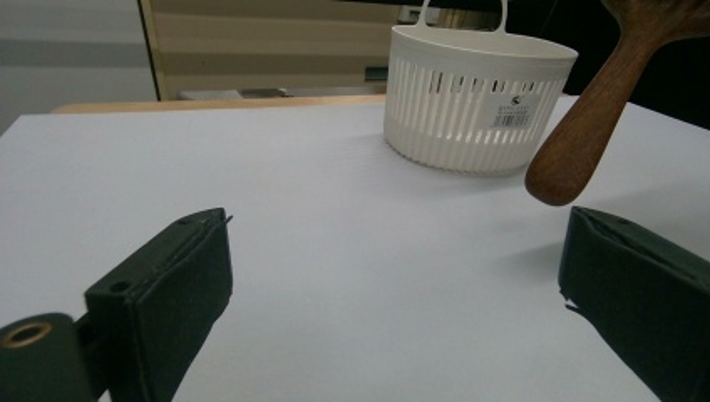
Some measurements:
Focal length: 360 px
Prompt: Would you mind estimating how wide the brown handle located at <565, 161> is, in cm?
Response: around 2.3 centimeters

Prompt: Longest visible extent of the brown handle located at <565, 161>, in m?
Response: around 0.100 meters

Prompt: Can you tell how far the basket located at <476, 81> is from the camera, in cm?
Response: around 26.8 centimeters

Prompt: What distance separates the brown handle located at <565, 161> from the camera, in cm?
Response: around 19.4 centimeters

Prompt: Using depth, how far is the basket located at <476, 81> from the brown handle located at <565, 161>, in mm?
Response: around 102 millimeters

